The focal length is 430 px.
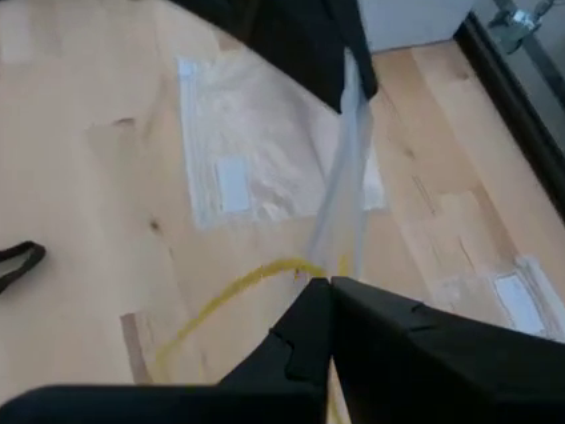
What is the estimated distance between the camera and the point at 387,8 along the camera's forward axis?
361 mm

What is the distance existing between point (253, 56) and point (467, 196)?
0.732 ft

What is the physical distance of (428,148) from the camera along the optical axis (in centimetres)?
37.4

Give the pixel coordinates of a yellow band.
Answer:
(273, 267)

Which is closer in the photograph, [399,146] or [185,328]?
[185,328]

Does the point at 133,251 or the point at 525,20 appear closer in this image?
the point at 133,251

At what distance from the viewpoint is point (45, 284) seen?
0.298 metres

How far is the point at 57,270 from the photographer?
11.91 inches

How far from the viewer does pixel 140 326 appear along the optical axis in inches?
11.56

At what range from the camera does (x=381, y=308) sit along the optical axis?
7.9 centimetres

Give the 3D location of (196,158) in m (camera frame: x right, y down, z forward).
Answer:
(-0.069, -0.043, 0.347)

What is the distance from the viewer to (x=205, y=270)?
313 millimetres

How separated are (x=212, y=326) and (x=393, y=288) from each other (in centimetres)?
13.6

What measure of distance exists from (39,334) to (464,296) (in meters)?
0.303

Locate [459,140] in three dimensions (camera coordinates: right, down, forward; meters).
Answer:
(0.156, -0.063, 0.381)

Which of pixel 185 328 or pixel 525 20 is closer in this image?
pixel 185 328

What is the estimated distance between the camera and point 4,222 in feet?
1.022

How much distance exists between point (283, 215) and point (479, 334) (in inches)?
10.77
